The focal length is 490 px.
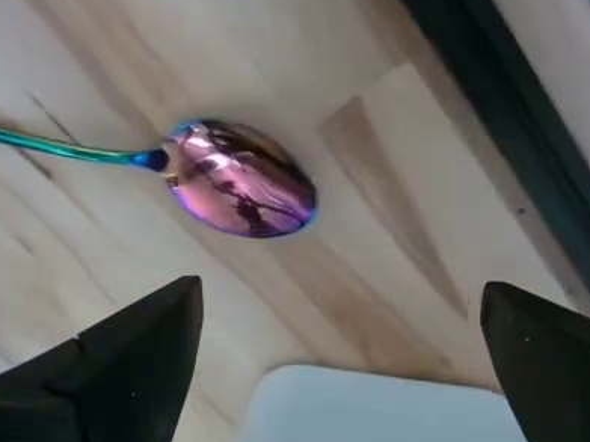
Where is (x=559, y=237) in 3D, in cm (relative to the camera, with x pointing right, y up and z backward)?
(10.0, -0.6, -18.4)

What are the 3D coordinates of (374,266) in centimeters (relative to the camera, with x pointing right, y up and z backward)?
(3.3, -1.9, -20.2)

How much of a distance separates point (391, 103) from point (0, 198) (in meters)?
0.17

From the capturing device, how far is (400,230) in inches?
7.61

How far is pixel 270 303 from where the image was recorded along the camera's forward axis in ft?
0.71

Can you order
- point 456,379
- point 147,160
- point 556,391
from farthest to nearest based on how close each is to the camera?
point 456,379 → point 147,160 → point 556,391

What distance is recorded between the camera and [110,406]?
0.218 ft

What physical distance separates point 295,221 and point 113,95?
3.27 inches

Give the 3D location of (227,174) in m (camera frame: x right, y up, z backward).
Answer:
(-0.024, 0.016, -0.172)

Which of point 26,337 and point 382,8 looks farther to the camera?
point 26,337

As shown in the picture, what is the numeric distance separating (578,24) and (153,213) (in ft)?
0.54

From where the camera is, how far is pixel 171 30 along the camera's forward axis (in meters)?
0.17

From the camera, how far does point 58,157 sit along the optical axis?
0.645ft

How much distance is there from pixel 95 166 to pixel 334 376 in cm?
13.5

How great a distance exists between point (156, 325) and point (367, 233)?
0.13 meters

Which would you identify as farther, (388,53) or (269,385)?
(269,385)

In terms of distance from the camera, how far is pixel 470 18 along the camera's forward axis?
0.15 meters

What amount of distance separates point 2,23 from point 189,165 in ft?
0.28

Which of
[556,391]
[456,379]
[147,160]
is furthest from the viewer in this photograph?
[456,379]

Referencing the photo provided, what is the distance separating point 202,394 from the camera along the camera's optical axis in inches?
9.62

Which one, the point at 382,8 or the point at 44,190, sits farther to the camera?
the point at 44,190

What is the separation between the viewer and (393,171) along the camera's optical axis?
0.601ft

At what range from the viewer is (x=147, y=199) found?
20.0 centimetres
